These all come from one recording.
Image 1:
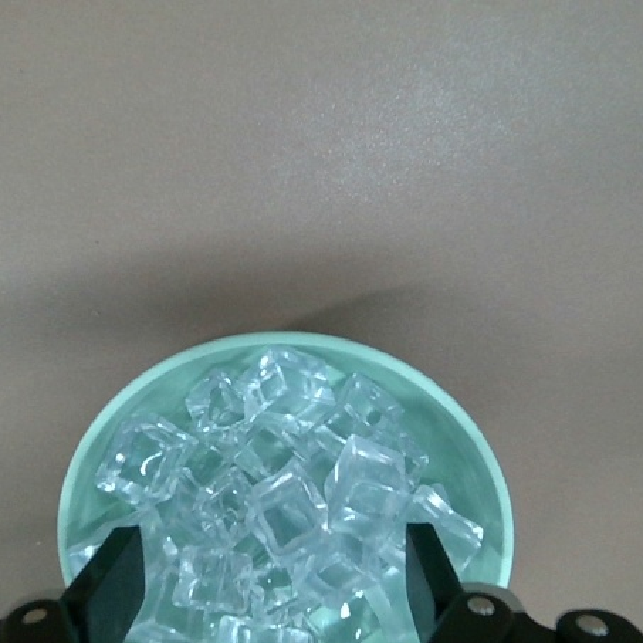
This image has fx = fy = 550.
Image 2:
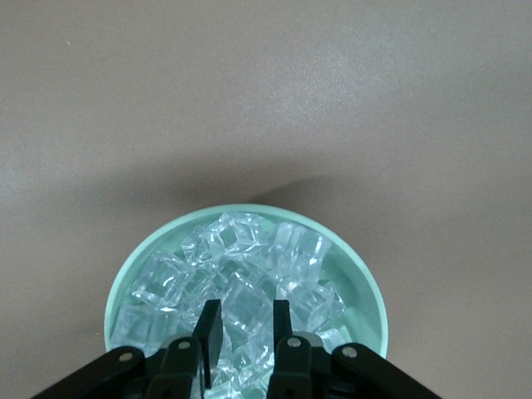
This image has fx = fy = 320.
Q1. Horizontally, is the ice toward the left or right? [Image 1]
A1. Left.

